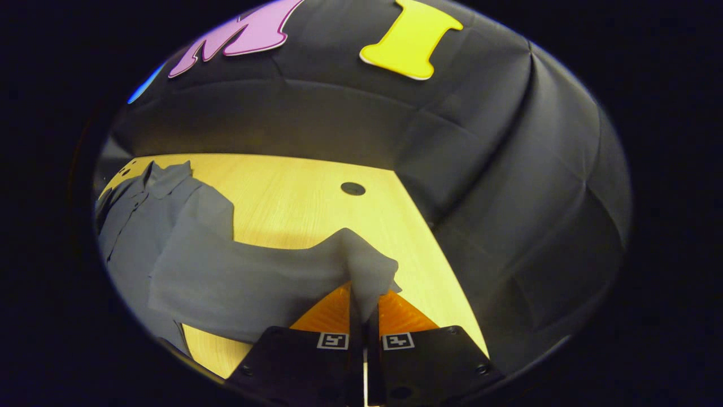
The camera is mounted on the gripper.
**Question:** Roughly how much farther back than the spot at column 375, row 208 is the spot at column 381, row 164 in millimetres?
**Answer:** 158 millimetres.

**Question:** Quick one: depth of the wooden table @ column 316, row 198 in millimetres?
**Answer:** 315 millimetres.

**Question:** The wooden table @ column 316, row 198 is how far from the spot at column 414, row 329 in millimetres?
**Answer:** 281 millimetres.

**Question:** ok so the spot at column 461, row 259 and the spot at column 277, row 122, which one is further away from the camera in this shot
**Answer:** The spot at column 461, row 259.

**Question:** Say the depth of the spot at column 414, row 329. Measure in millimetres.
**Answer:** 75 millimetres.

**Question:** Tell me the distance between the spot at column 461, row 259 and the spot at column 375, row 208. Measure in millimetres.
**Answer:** 344 millimetres.

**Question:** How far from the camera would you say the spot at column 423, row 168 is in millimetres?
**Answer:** 476 millimetres.

